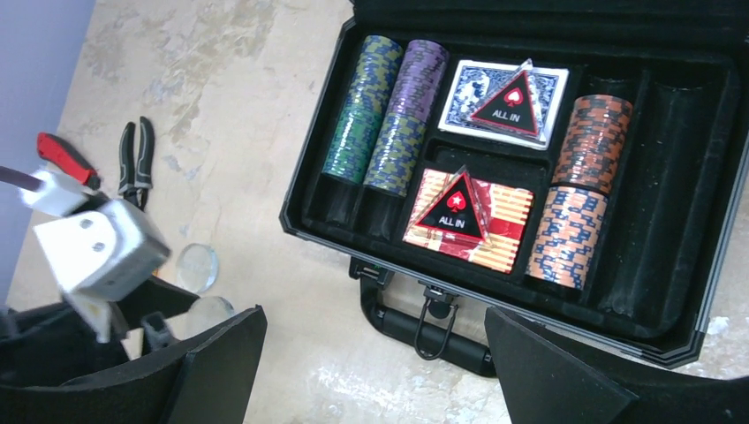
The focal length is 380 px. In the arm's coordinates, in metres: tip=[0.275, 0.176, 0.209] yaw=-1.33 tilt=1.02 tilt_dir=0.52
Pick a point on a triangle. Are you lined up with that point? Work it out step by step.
Triangle: pixel (505, 112)
Going straight down, the gripper lands at: (468, 306)
Error right in the image ≈ 0.044 m
Error up in the image ≈ 0.151 m
Image right, in the arm's axes = (cos(yaw), sin(yaw)) = (cos(-1.33), sin(-1.33)) = (0.238, -0.971)
Image up, in the arm's axes = (-sin(yaw), cos(yaw)) = (0.971, 0.238)
Move = error right × image right + error up × image up = 0.044 × (0.238, -0.971) + 0.151 × (0.971, 0.238) = (0.157, -0.007) m
Target = tip + move = (0.275, 0.176) + (0.157, -0.007) = (0.432, 0.169) m
Length of the move = √(0.157² + (-0.007)²) = 0.157 m
Lined up (within 0.02 m)? 0.157 ≥ 0.02, so no
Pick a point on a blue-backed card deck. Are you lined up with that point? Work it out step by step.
Blue-backed card deck: pixel (480, 79)
Going straight down, the gripper lands at: (468, 306)
Error right in the image ≈ 0.026 m
Error up in the image ≈ 0.188 m
Image right, in the arm's axes = (cos(yaw), sin(yaw)) = (cos(-1.33), sin(-1.33)) = (0.238, -0.971)
Image up, in the arm's axes = (-sin(yaw), cos(yaw)) = (0.971, 0.238)
Move = error right × image right + error up × image up = 0.026 × (0.238, -0.971) + 0.188 × (0.971, 0.238) = (0.189, 0.019) m
Target = tip + move = (0.275, 0.176) + (0.189, 0.019) = (0.464, 0.195) m
Length of the move = √(0.189² + 0.019²) = 0.190 m
Lined up (within 0.02 m)? 0.190 ≥ 0.02, so no
